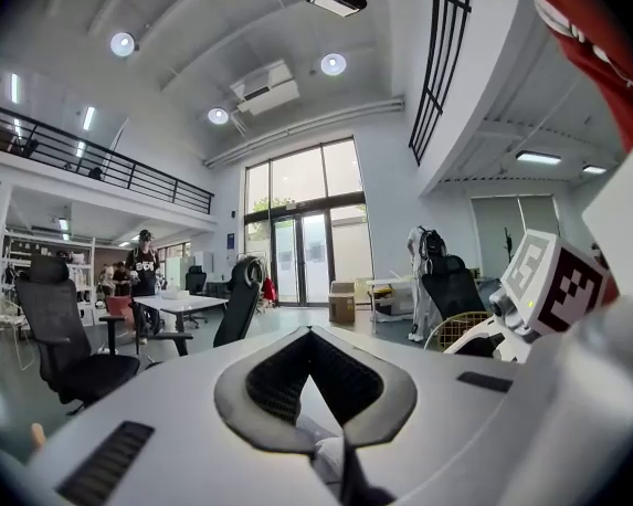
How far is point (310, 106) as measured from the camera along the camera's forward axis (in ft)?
12.016

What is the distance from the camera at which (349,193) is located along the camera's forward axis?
12.391 ft

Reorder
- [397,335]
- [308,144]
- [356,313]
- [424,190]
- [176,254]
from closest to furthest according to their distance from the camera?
1. [397,335]
2. [424,190]
3. [356,313]
4. [308,144]
5. [176,254]

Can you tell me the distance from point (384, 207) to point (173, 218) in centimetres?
505.9

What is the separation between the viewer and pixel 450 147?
5.184 feet

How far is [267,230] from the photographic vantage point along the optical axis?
431.6 cm

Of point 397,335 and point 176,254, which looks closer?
point 397,335

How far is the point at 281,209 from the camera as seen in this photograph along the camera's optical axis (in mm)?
4221

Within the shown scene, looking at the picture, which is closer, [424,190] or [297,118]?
[424,190]

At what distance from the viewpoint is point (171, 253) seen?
17.833 ft

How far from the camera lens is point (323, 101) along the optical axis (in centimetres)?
357.6

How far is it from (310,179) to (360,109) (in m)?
2.138

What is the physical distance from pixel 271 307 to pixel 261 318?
0.917 metres

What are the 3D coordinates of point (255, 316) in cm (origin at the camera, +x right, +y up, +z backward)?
(-129.0, -138.0, -334.0)

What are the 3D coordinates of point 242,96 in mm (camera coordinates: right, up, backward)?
(-1626, 3528, -2660)

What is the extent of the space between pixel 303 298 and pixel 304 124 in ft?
14.399

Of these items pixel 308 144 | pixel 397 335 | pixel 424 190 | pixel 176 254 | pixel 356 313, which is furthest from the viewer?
pixel 176 254

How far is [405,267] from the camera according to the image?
3.230m

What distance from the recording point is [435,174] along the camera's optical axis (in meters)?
2.181

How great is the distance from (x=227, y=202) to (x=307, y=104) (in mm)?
3715

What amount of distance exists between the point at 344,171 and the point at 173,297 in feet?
13.663

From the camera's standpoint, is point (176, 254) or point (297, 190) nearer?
point (297, 190)

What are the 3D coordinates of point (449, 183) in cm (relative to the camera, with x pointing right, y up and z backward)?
(290.1, 145.9, -294.7)
